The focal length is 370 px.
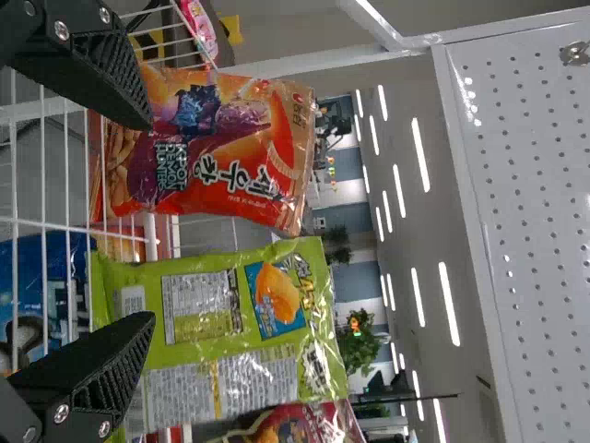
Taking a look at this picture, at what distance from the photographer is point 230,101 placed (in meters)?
0.355

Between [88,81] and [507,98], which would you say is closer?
[88,81]

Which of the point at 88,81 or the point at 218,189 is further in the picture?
the point at 218,189

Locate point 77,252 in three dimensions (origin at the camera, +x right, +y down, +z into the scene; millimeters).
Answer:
(-208, 31, 340)

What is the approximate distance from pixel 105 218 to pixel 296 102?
219 millimetres

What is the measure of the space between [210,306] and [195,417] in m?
0.088

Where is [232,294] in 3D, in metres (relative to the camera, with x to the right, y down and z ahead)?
(-0.059, 0.067, 0.323)

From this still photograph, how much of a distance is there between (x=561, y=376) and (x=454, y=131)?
0.255 metres

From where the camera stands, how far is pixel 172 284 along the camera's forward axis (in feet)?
1.012

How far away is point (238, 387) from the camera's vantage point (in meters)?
0.306

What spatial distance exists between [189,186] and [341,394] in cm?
25.5

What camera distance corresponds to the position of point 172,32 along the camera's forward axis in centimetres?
108.8

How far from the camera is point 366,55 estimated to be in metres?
0.401

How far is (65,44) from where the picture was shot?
99 millimetres

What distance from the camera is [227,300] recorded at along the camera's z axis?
1.048 ft

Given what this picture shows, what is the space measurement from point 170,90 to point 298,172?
144 millimetres

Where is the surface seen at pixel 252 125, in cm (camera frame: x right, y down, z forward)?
(-4.5, -9.0, 34.8)

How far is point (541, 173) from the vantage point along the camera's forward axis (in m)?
0.365

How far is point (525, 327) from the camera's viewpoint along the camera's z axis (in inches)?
13.56

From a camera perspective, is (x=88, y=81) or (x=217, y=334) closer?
(x=88, y=81)

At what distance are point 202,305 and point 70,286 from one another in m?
0.133
